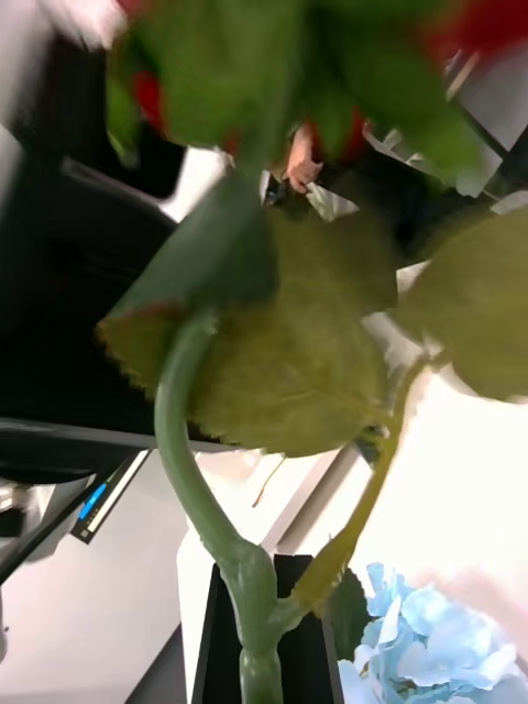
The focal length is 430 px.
Estimate the camera's range to the spot at x=147, y=603. Tell me briefly.
=> Roughly 2.45 metres.
What's the depth to the spot at x=100, y=638? Answer in a sentence.
=> It's 2.39 metres away.
Please report the distance between the lens and the spot at x=464, y=678. Tell me briefly.
=> About 0.22 metres from the camera.
